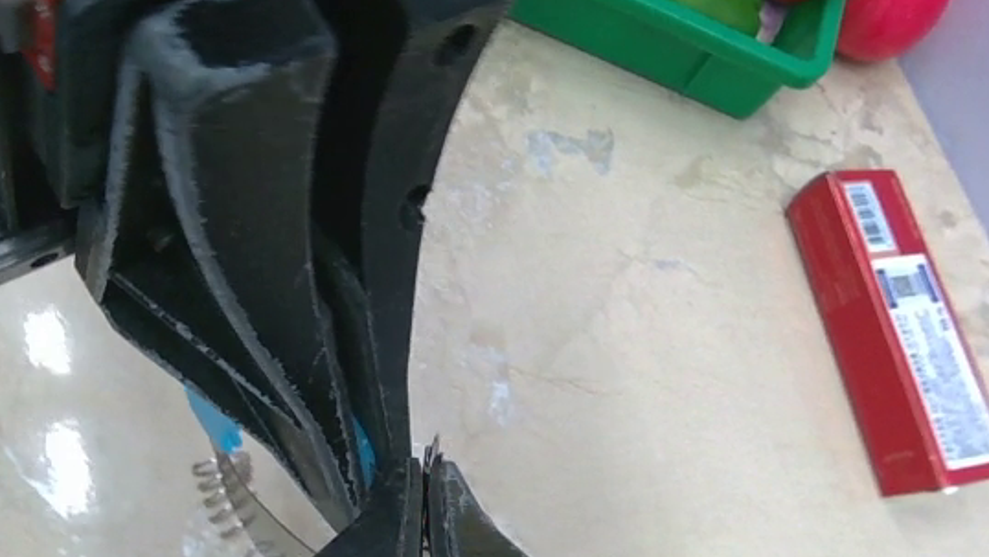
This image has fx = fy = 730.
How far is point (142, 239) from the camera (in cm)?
13.4
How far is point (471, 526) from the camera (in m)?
0.105
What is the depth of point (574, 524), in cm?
37.4
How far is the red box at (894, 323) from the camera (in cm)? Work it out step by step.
Physical size ≈ 18.4 cm
Edge pixels: (842, 172), (950, 487)
Size in pixels = √((950 - 842)² + (487 - 172)²) = 333 px
Depth = focal length · physical size / size in pixels = 730 · 18.4 / 333 = 40.3 cm
